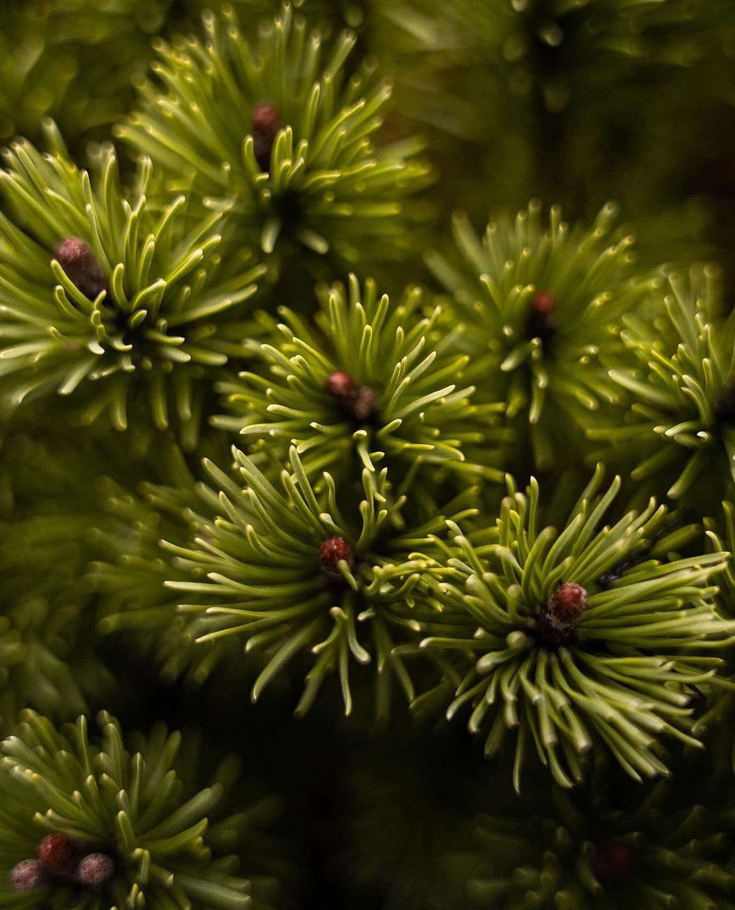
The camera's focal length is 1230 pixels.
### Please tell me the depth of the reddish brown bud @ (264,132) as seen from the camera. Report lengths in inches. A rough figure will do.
About 7 in.

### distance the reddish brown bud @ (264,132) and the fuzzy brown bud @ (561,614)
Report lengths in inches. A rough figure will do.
About 3 in.

